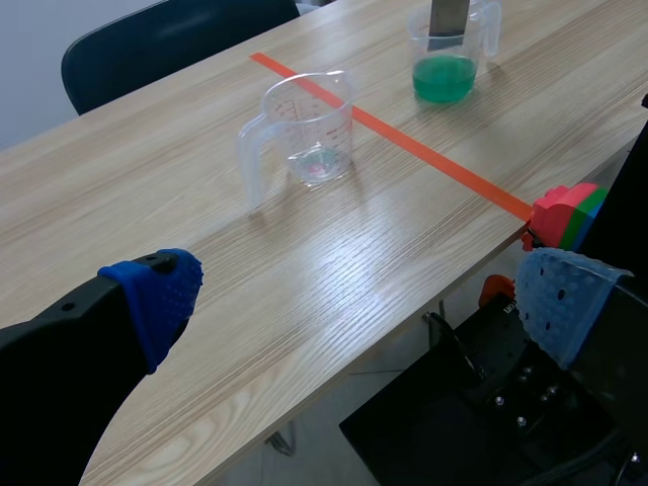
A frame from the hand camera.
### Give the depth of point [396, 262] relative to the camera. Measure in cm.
About 35.1 cm.

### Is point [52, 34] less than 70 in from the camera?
Yes.

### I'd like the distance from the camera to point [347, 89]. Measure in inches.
15.6 in or so.

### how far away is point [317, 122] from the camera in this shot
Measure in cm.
Roughly 36.5 cm.

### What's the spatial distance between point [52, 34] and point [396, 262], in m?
Around 1.074 m.

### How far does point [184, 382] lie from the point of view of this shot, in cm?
It's 30.8 cm away.

